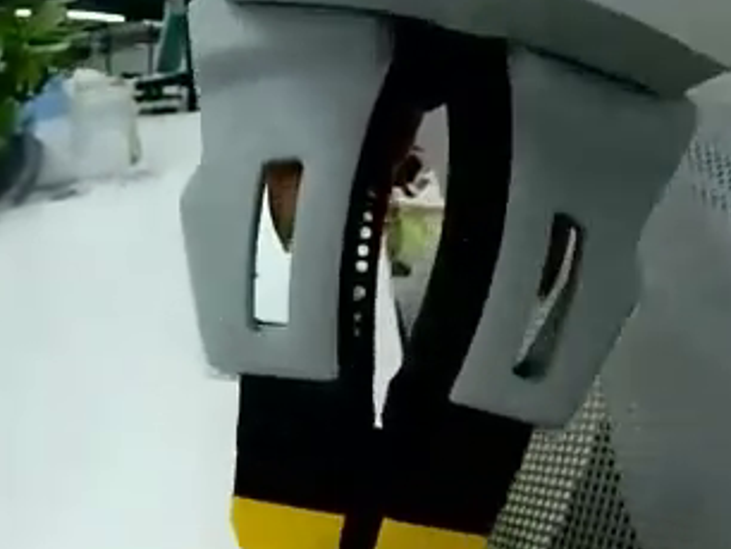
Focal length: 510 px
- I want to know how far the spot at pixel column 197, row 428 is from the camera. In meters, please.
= 0.188
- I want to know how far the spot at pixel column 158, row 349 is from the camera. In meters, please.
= 0.240
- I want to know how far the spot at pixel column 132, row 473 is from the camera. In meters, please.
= 0.162
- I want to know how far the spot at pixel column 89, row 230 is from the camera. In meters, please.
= 0.416
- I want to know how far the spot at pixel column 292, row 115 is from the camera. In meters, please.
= 0.070
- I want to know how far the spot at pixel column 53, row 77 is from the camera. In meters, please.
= 0.544
